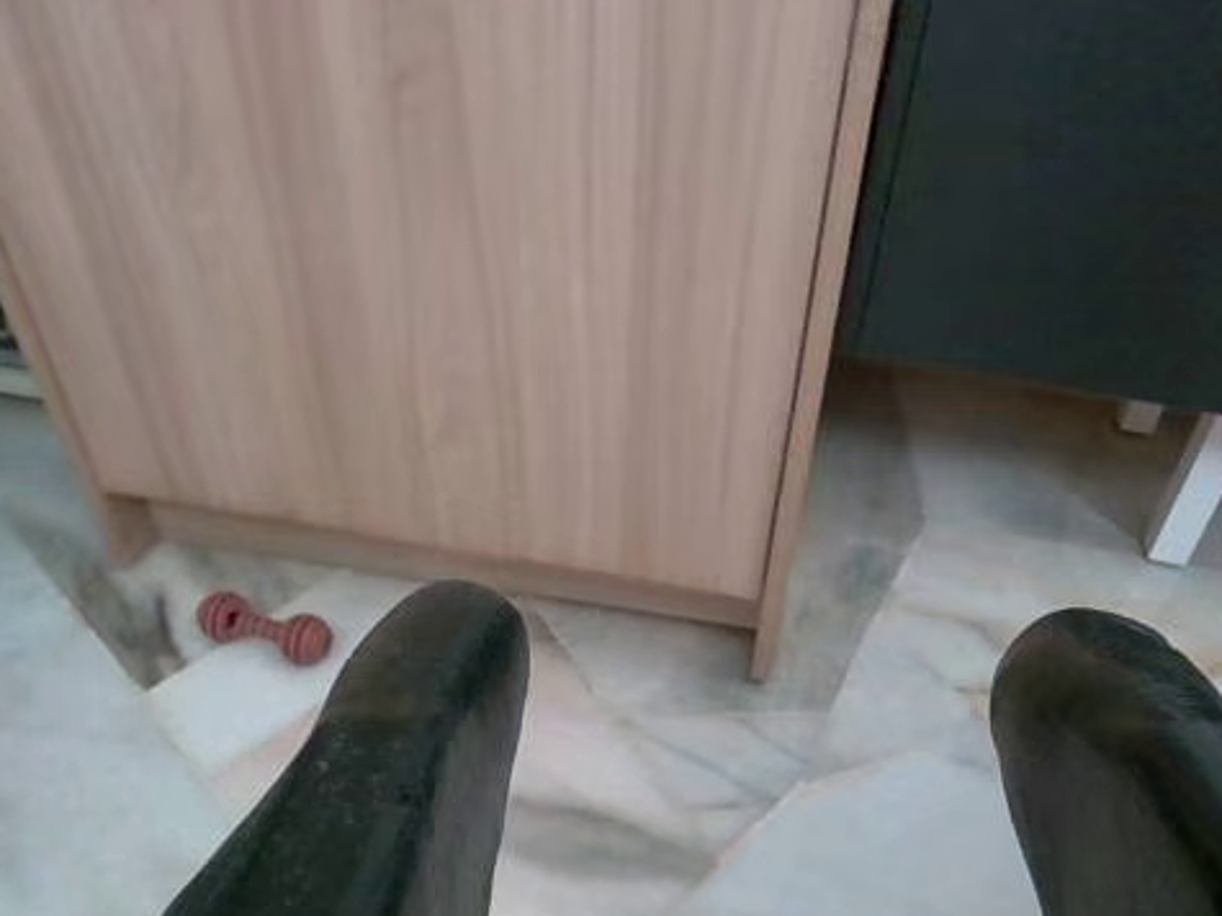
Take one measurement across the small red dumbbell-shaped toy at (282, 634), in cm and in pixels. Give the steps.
Actual span ≈ 11.1 cm
Edges: (199, 610), (330, 648)
Span in pixels = √((330 - 199)² + (648 - 610)²) = 136 px
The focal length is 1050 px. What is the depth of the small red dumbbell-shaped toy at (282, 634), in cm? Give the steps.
Distance = focal length · actual span / span in pixels = 1050 · 11.1 / 136 = 85.7 cm
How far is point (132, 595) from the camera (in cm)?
86.8
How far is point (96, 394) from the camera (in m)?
0.767
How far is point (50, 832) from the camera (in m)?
0.708
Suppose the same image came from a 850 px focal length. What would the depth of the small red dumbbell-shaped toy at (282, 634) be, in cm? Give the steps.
Distance = focal length · actual span / span in pixels = 850 · 11.1 / 136 = 69.4 cm
